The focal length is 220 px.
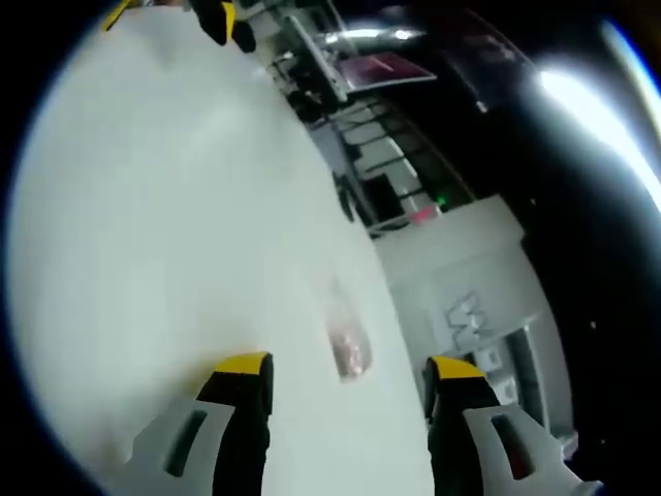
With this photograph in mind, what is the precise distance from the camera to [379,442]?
23.0 cm

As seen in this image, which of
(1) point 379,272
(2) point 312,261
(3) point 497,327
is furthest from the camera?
(3) point 497,327

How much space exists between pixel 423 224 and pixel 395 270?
73.5cm

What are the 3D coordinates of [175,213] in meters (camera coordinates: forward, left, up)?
(0.097, 0.098, 0.025)

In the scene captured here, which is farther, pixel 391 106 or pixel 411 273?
pixel 391 106

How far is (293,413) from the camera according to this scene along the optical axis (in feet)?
0.413

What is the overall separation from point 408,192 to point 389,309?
3.285m

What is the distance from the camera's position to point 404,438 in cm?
35.2

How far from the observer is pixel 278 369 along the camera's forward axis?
13.6cm

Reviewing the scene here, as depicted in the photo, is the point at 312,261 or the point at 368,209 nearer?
the point at 312,261

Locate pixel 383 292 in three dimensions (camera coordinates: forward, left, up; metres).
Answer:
(0.773, -0.140, -0.130)

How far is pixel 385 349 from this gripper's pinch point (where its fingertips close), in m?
0.404

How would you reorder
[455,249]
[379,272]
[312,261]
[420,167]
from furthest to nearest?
[420,167] > [455,249] > [379,272] > [312,261]

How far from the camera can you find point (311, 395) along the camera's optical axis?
156 millimetres

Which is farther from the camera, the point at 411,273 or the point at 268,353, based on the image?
the point at 411,273

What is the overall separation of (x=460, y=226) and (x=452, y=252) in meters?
0.385

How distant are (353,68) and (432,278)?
2490 mm

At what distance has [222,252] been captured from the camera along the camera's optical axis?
129 millimetres

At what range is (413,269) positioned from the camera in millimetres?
2625

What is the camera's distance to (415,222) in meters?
2.781

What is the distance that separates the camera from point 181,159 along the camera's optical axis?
107mm

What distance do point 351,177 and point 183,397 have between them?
2256 mm

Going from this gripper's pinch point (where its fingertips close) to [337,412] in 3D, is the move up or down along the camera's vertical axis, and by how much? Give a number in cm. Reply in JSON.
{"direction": "down", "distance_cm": 10.1}

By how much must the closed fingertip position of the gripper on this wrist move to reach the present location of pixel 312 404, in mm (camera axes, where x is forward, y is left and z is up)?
(24, 38, -68)

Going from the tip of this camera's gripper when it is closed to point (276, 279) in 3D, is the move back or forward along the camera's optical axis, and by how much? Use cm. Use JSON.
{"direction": "forward", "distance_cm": 5.3}

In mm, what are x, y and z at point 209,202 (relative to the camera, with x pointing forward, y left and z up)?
(129, 95, 38)

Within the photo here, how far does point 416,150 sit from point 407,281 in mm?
2786
